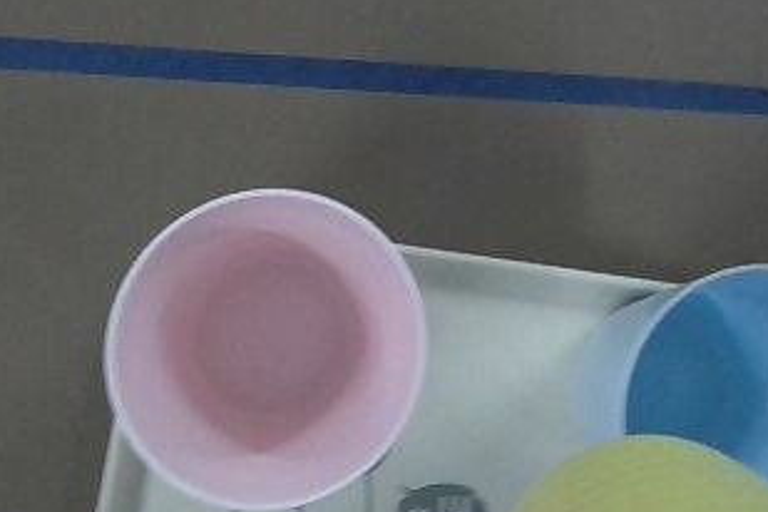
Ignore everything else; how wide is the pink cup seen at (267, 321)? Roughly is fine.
Just about 8cm.
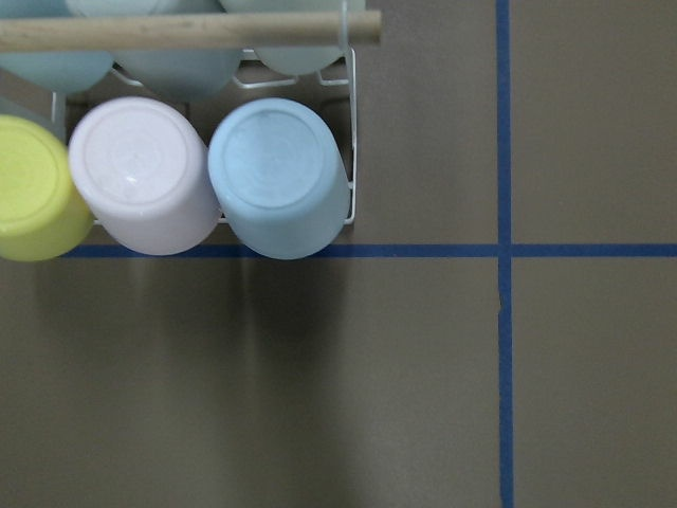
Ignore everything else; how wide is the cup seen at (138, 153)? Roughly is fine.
Just about 6cm.
